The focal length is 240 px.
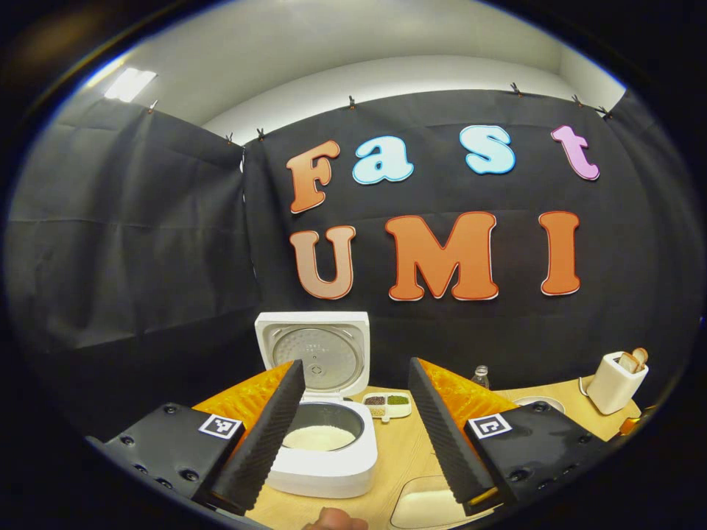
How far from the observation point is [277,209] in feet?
3.685

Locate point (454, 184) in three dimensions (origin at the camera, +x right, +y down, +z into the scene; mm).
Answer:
(334, -303, 686)

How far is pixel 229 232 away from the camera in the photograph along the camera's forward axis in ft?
3.393

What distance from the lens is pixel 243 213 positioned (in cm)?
116.7

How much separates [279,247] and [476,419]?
3.795 feet

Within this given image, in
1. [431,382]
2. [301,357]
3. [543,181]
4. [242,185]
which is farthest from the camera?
[242,185]

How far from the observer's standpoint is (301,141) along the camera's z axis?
102.4 cm

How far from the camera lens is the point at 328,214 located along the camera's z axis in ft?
3.081

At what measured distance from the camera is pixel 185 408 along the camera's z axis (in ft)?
0.200

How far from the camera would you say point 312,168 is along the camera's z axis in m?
0.980

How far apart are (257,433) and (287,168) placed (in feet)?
4.001

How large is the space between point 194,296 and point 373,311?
2.274 ft

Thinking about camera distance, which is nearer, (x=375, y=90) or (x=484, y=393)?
(x=484, y=393)

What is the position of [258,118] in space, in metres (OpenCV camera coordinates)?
(-0.639, -1.127, 1.201)

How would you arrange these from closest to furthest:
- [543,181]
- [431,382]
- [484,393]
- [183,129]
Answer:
1. [484,393]
2. [431,382]
3. [543,181]
4. [183,129]

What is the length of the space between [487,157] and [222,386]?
144.2 cm

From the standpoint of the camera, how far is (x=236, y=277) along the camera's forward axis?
1010mm

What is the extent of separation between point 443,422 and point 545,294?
729mm

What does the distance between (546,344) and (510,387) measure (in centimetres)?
21.4

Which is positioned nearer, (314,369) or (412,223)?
(314,369)

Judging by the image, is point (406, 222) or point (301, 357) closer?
point (301, 357)

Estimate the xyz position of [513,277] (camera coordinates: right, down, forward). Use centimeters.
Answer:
(49.4, 4.3, 60.6)

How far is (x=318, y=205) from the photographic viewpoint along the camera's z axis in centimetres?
96.6
